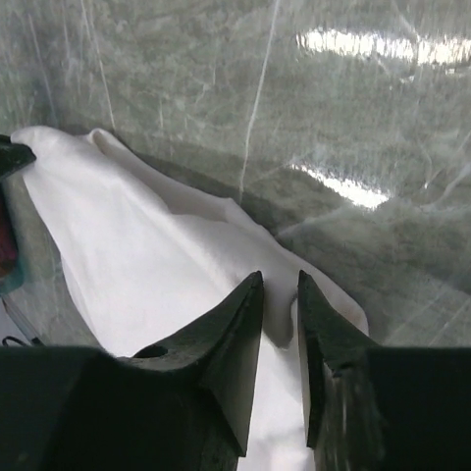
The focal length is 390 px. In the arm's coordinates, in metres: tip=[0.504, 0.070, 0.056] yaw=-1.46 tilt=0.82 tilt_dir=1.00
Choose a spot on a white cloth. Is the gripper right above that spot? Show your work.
White cloth: at (155, 249)
Where the gripper would land: (288, 276)
Offset right in the picture ~ -0.102 m
Offset up in the picture ~ -0.019 m, ignoring height (the point only appears above the landing spot because of the viewpoint)
Picture right, in the arm's axes = (cos(yaw), sin(yaw)) = (cos(-1.46), sin(-1.46)) = (0.111, -0.994)
Picture up, in the arm's axes = (-sin(yaw), cos(yaw)) = (0.994, 0.111)
Move = offset right * picture right + offset up * picture up = -0.102 * (0.111, -0.994) + (-0.019) * (0.994, 0.111) = (-0.030, 0.099) m
Goal = tip + move = (0.504, 0.070) + (-0.030, 0.099) = (0.474, 0.169) m
Distance to move = sqrt((-0.030)**2 + 0.099**2) = 0.103 m
Lined up (within 0.02 m)? 0.103 >= 0.02, so no
